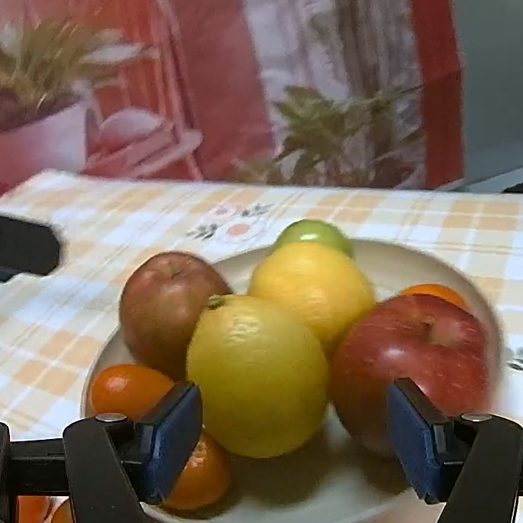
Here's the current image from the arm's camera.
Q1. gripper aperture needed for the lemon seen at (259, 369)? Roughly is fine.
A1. 5 cm

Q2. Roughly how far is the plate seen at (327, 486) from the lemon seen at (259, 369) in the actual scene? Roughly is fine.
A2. 6 cm

